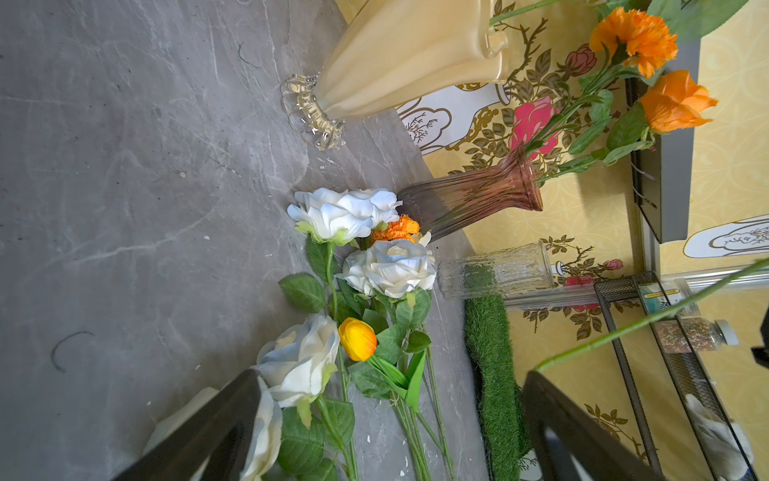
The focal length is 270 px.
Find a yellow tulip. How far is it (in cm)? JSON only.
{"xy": [356, 333], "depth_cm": 26.9}
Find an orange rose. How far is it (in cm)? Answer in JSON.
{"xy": [674, 102], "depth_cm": 31.3}
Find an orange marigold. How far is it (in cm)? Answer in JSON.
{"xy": [634, 27], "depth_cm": 25.2}
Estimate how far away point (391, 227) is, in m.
0.367
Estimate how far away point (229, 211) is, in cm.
23.8
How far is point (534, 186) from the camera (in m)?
0.353
